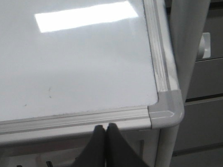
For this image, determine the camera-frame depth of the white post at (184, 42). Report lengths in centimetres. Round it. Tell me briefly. 18 centimetres.
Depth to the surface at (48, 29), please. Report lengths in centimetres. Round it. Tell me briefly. 20 centimetres or so.
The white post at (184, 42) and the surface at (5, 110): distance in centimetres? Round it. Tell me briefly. About 17 centimetres apart.
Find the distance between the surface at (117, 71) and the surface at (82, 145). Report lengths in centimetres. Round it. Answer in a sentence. The distance is about 8 centimetres.
